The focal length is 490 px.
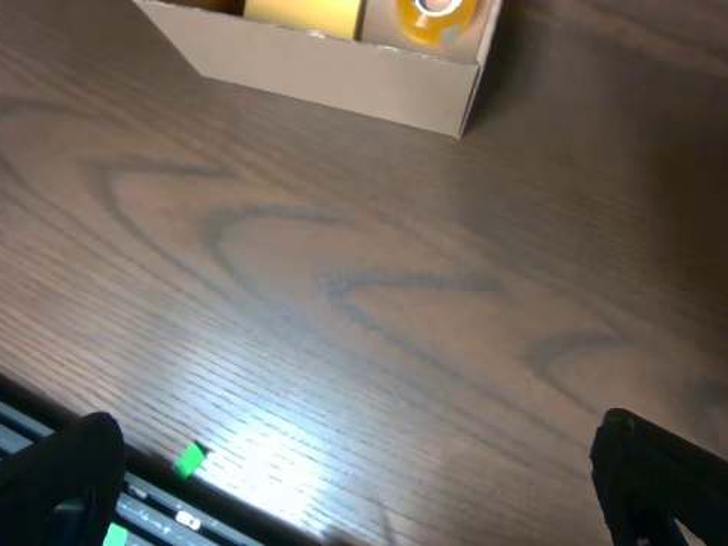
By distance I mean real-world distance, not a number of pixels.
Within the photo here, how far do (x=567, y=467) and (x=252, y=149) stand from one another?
0.965 ft

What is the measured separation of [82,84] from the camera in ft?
1.178

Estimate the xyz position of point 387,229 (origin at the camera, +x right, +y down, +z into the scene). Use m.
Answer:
(0.016, -0.029, 0.331)

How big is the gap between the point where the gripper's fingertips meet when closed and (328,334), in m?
0.234

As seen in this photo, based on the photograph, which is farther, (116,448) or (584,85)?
(584,85)

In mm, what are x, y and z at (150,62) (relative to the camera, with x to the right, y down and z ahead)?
(-157, -155, 356)

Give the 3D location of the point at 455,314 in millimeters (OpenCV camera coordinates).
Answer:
(60, 27, 322)

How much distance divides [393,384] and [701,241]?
0.214 metres

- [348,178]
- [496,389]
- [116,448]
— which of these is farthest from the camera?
[348,178]

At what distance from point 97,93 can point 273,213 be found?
6.50 inches

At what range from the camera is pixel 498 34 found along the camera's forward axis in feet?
1.103

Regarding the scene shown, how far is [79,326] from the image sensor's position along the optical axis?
0.342 meters

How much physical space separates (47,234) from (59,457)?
0.334 m

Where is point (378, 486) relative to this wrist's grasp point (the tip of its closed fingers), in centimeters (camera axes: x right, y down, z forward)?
(1.2, 10.2, 22.1)

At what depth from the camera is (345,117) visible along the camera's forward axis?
1.115 ft

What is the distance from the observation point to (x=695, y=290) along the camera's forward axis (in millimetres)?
311

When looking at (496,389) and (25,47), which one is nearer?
(496,389)

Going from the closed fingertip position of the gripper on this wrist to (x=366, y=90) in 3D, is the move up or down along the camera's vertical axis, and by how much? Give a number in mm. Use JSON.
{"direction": "up", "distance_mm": 144}

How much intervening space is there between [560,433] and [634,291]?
101mm

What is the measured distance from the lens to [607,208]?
0.320 metres

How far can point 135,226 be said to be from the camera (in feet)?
1.134

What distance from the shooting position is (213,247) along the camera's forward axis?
339 mm

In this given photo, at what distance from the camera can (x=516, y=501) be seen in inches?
12.16

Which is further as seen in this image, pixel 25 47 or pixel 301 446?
pixel 25 47

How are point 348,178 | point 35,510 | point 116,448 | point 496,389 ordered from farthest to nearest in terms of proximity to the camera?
point 348,178 > point 496,389 > point 116,448 > point 35,510

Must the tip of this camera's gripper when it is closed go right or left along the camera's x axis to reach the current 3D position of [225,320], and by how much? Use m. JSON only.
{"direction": "left", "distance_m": 0.092}

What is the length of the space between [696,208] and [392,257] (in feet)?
0.642
